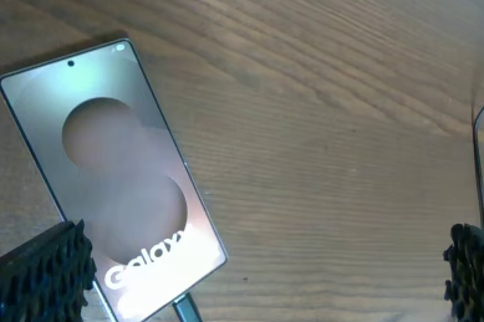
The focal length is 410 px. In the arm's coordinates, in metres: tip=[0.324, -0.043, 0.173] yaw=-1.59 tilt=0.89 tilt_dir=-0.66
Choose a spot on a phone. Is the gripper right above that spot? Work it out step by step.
Phone: pixel (81, 101)
Where the gripper would land: (97, 214)
Offset right in the picture ≈ -0.015 m
Offset up in the picture ≈ 0.065 m
Picture right, in the arm's axes = (cos(yaw), sin(yaw)) = (cos(-1.59), sin(-1.59)) = (-0.019, -1.000)
Picture up, in the arm's axes = (-sin(yaw), cos(yaw)) = (1.000, -0.019)
Move = offset right × picture right + offset up × picture up = -0.015 × (-0.019, -1.000) + 0.065 × (1.000, -0.019) = (0.065, 0.014) m
Target = tip + move = (0.324, -0.043) + (0.065, 0.014) = (0.389, -0.029) m
Distance to move = √(0.065² + 0.014²) = 0.066 m
Lined up (within 0.02 m)? 0.066 ≥ 0.02, so no
